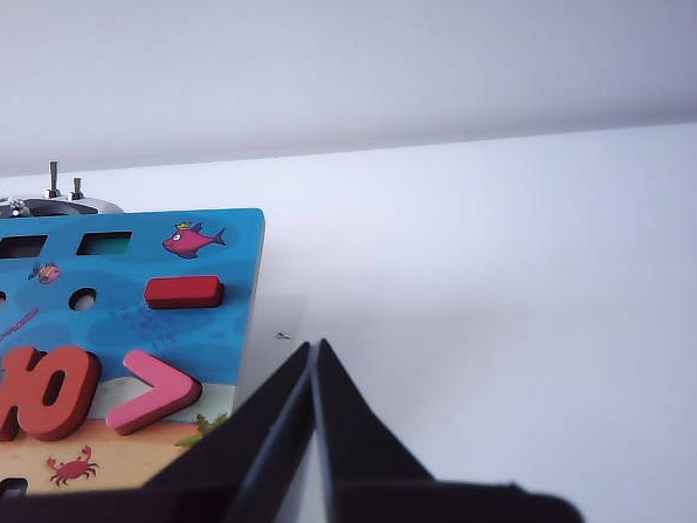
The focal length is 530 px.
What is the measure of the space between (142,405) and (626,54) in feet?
1.735

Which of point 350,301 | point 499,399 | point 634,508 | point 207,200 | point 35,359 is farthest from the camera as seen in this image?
point 207,200

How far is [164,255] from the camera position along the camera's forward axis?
0.852 feet

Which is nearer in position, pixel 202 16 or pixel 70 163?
pixel 202 16

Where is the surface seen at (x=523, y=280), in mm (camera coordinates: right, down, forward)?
(109, 12, 331)

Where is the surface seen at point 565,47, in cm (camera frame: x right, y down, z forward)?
(20.7, -20.4, 51.2)

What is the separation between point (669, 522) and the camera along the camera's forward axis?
0.197 meters

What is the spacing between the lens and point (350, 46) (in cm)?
51.5

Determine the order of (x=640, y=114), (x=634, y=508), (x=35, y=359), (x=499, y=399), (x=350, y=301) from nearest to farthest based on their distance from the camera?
(x=634, y=508) → (x=35, y=359) → (x=499, y=399) → (x=350, y=301) → (x=640, y=114)

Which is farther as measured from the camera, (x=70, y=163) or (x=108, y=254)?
(x=70, y=163)

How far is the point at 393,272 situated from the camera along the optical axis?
1.154ft

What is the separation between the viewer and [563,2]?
488 mm

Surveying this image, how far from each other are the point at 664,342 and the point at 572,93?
34.2 centimetres

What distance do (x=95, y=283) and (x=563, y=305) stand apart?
0.822 feet

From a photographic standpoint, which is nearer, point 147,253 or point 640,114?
point 147,253

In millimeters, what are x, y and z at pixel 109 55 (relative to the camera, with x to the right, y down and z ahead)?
(-236, -203, 527)

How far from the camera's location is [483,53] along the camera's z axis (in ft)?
1.695

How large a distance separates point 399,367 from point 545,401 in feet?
0.235

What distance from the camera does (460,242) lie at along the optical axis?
1.234 ft

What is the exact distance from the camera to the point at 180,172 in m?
0.546

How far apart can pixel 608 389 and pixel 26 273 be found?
0.287 m

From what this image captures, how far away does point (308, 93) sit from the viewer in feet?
1.788

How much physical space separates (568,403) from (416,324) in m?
0.090
